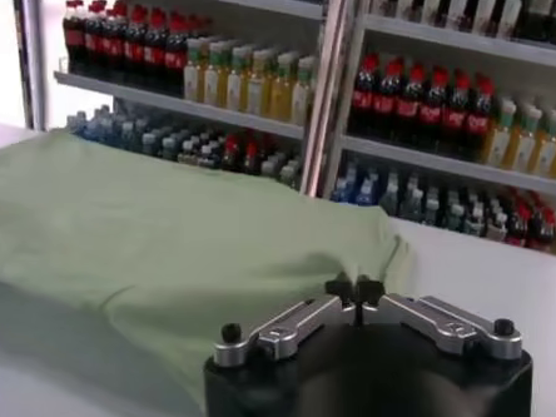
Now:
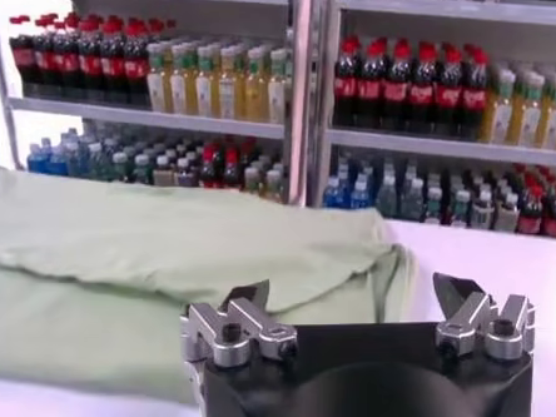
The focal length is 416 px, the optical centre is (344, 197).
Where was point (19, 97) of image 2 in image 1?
[65, 72]
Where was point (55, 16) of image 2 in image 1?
[105, 3]
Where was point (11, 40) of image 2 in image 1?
[65, 21]
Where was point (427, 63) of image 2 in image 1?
[439, 86]
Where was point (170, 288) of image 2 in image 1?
[226, 243]
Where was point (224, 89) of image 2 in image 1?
[252, 88]
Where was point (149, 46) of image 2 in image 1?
[188, 41]
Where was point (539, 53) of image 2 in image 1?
[542, 89]
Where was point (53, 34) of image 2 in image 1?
[103, 19]
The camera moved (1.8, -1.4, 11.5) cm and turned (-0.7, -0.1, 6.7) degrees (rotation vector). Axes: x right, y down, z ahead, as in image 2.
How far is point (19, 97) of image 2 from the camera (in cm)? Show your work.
Same point in image 1: (65, 72)
Lens distortion: small
Without the rotation = (65, 72) rotated by (0.7, 0.1, -6.7) degrees = (52, 100)
Shift in x = 52 - 19 = 33 px
Pixels from centre = 52 - 344 = -292 px
Depth = (focal length * move right - pixels from centre * move ahead) / shift = (416 * 1.8 - (-292) * 11.5) / 33 = (748.8 - (-3358)) / 33 = 4106.8 / 33 = 124.4 cm
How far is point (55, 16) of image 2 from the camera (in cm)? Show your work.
Same point in image 1: (105, 3)
Lens distortion: small
Without the rotation = (105, 3) rotated by (0.7, 0.1, -6.7) degrees = (83, 26)
Shift in x = 83 - 55 = 28 px
Pixels from centre = 83 - 344 = -261 px
Depth = (focal length * move right - pixels from centre * move ahead) / shift = (416 * 1.8 - (-261) * 11.5) / 28 = (748.8 - (-3001.5)) / 28 = 3750.3 / 28 = 133.9 cm
